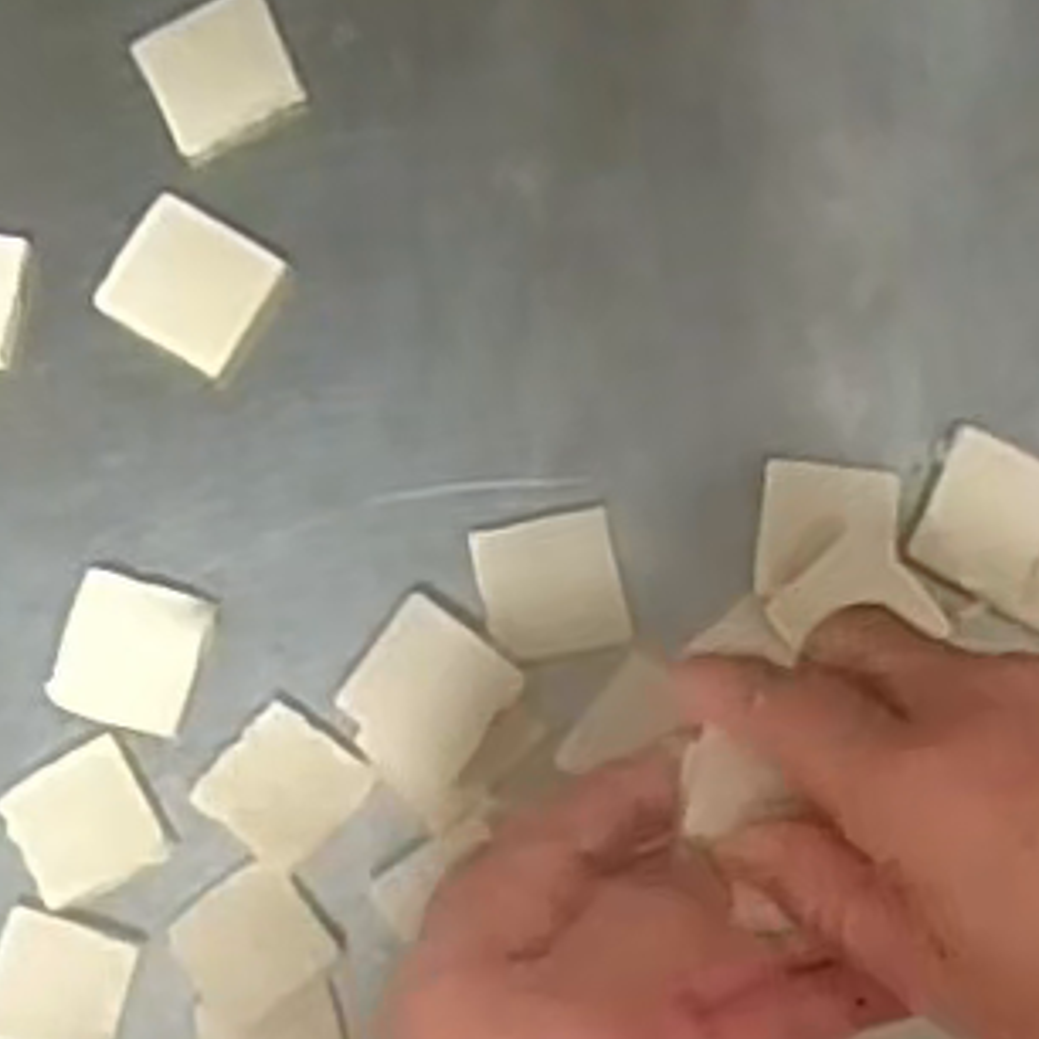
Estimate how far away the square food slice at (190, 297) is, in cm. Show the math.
Opposite edges: (124, 242), (257, 323)
Actual span ≈ 4.9 cm
Span in the image = √((257 − 124)² + (323 − 242)²) = 156 px
Focal length ≈ 1940 px
Depth = focal length × actual span / span in the image = 1940 × 4.9 / 156 = 60.9 cm
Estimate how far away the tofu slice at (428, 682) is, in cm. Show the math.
Opposite edges: (478, 631), (376, 769)
Actual span ≈ 5.1 cm
Span in the image = √((478 − 376)² + (769 − 631)²) = 172 px
Depth = focal length × actual span / span in the image = 1940 × 5.1 / 172 = 57.5 cm
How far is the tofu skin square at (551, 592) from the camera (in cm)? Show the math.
Opposite edges: (533, 516), (566, 655)
Actual span ≈ 4.3 cm
Span in the image = √((566 − 533)² + (655 − 516)²) = 143 px
Depth = focal length × actual span / span in the image = 1940 × 4.3 / 143 = 58.3 cm
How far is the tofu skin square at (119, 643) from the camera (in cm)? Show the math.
Opposite edges: (152, 581), (107, 726)
Actual span ≈ 4.7 cm
Span in the image = √((152 − 107)² + (726 − 581)²) = 152 px
Depth = focal length × actual span / span in the image = 1940 × 4.7 / 152 = 60.0 cm
